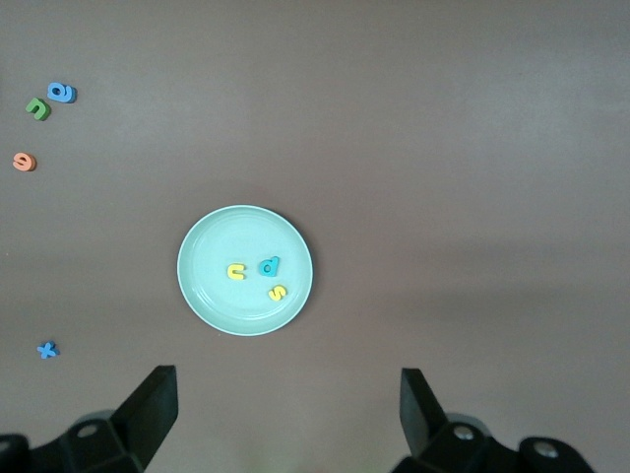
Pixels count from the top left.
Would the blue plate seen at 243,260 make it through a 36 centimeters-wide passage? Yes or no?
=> yes
